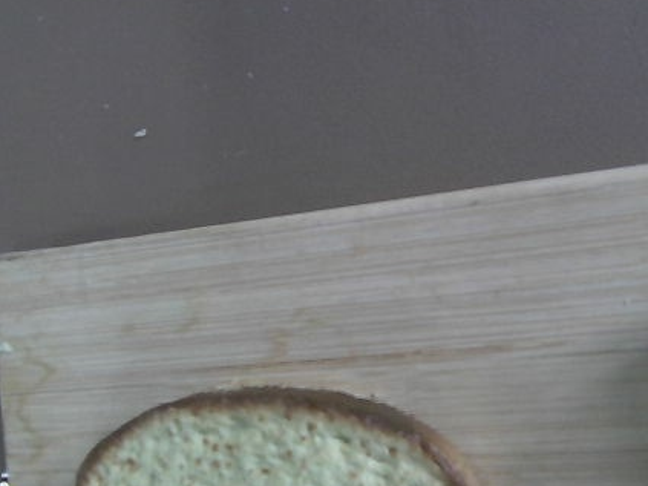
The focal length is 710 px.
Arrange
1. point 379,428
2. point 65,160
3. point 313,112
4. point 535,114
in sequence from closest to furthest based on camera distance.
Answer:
1. point 379,428
2. point 535,114
3. point 313,112
4. point 65,160

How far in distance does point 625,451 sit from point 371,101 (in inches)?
4.39

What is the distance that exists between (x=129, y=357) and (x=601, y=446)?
0.125 m

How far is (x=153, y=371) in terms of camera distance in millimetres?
197

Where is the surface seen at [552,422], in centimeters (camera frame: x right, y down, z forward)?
(5.4, 4.2, 16.3)

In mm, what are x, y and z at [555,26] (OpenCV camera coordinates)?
(61, -57, 183)

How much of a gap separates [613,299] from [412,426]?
0.180 feet

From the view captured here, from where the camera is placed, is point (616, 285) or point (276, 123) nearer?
point (616, 285)

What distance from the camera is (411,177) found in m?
0.194

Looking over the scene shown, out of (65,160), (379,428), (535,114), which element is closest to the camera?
(379,428)

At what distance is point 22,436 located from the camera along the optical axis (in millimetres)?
210

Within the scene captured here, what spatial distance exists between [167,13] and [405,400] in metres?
0.136

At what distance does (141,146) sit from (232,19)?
4.7 cm

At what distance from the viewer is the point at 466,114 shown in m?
0.190

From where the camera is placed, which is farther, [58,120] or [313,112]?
[58,120]

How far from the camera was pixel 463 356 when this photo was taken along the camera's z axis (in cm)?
17.0

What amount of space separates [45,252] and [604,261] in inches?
6.04

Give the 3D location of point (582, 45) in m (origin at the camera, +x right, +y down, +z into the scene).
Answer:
(0.067, -0.051, 0.181)

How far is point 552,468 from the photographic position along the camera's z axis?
0.163 meters

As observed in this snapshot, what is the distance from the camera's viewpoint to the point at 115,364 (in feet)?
0.659

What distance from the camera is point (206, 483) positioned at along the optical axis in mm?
173

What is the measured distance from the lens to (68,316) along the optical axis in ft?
0.677
